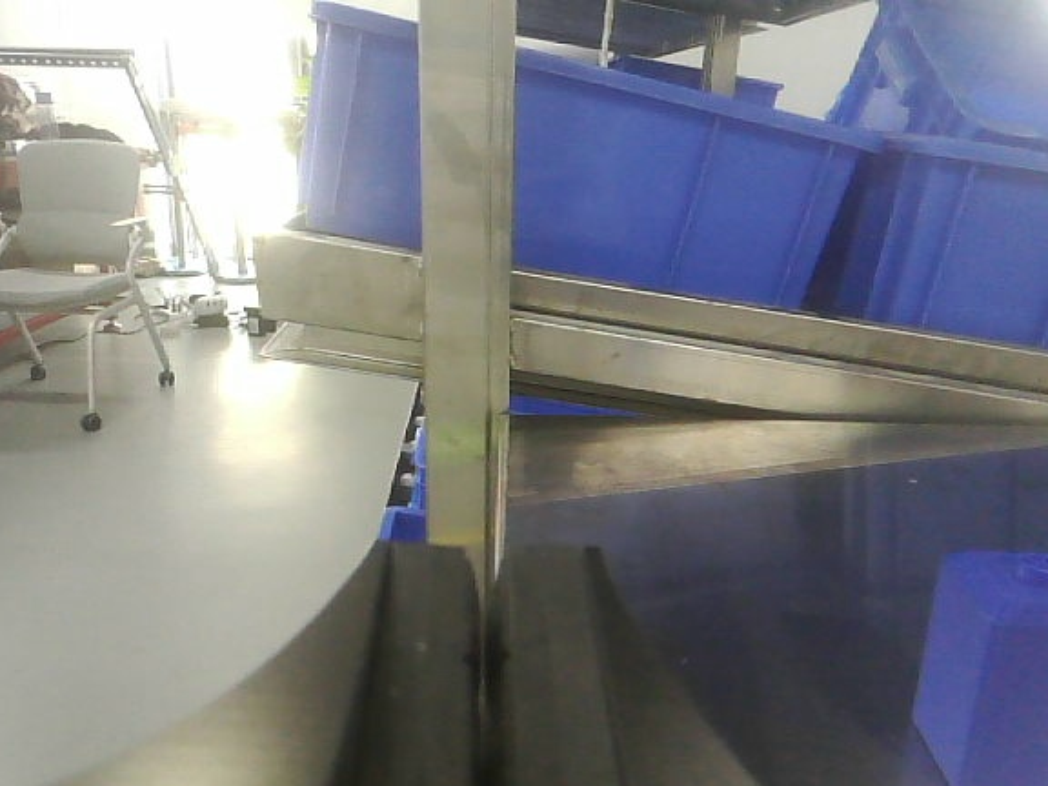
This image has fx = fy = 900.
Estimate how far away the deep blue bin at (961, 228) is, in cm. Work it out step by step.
Real size ≈ 14.5 cm
Endpoints: (947, 331), (974, 142)
Size in pixels = √((974 - 947)² + (331 - 142)²) = 191 px
Distance = focal length × real size / size in pixels = 900 × 14.5 / 191 = 68.3 cm
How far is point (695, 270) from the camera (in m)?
0.753
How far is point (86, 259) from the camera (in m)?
2.721
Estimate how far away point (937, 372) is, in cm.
69.7
